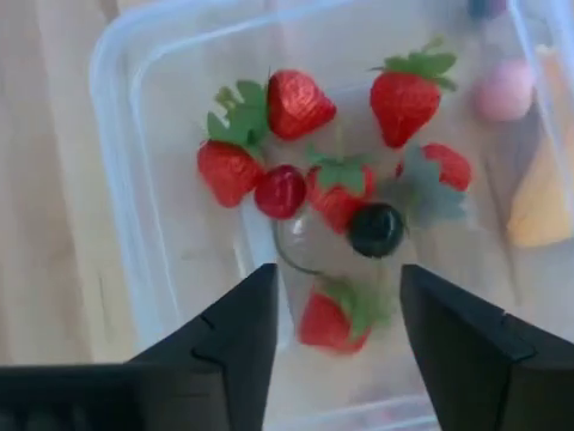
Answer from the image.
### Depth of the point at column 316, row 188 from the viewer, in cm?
It's about 17.5 centimetres away.

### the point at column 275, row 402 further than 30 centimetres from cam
no

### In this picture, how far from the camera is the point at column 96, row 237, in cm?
Somewhere near 21.6 centimetres.

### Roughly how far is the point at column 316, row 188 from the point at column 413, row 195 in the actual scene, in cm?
The distance is about 5.2 centimetres.

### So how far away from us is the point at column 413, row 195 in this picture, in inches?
Maybe 7.5 inches.

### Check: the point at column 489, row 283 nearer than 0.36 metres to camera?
yes

